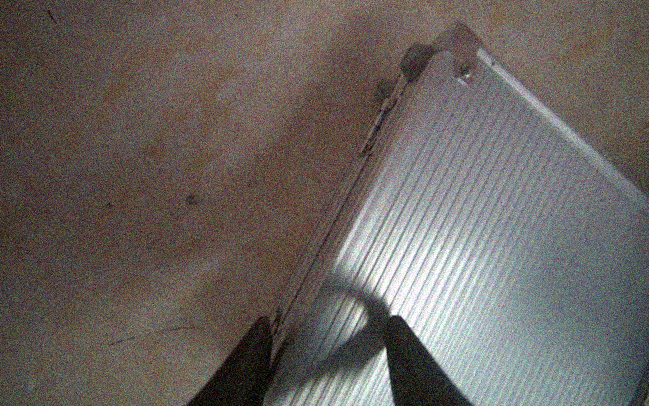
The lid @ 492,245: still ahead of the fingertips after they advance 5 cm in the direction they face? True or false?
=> false
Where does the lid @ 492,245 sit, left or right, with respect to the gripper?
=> right
